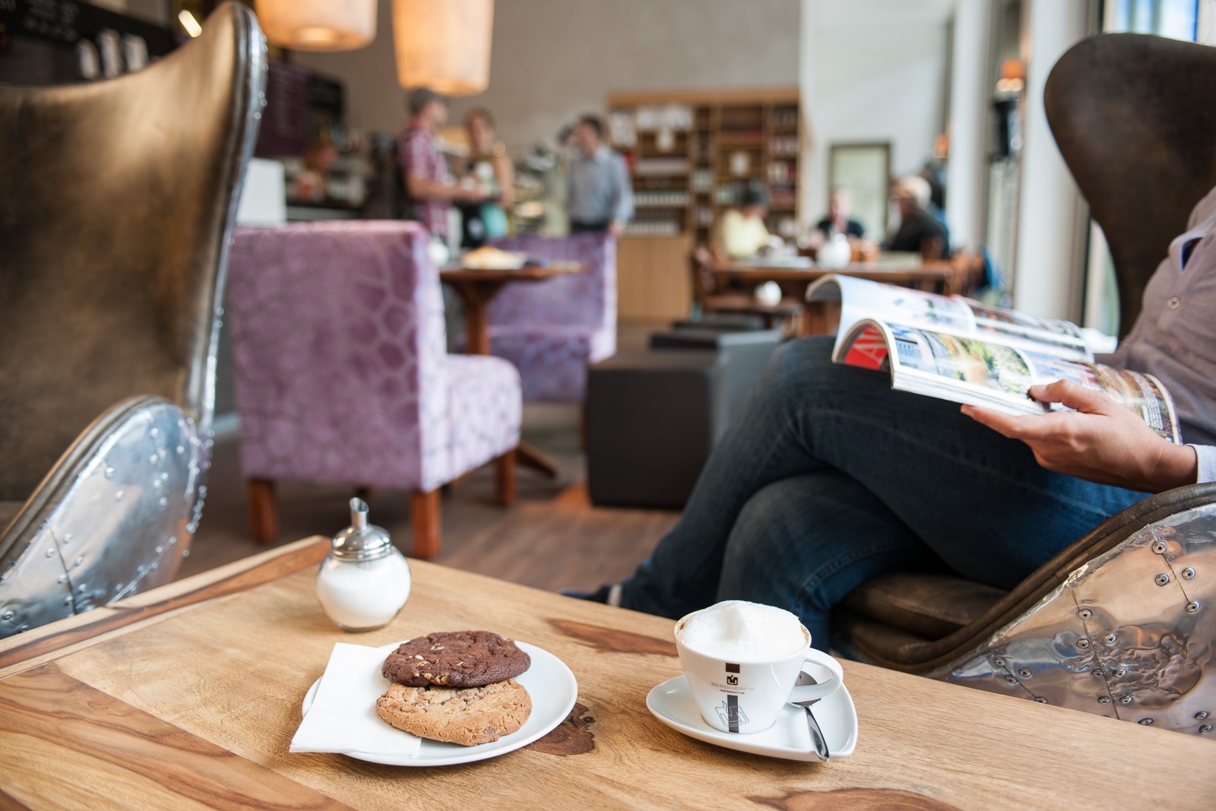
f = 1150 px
Is the open magazine near column 978, row 352 in front of the cappuccino cup near column 748, row 664, as seen from the camera? Return JSON.

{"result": false}

dist the open magazine near column 978, row 352 to the white paper napkin near column 352, row 708 in millimeters? Return JSON.

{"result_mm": 600}

i need the depth for pixel column 1077, row 77
(Unit: millimeters) Return JSON.

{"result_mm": 1408}

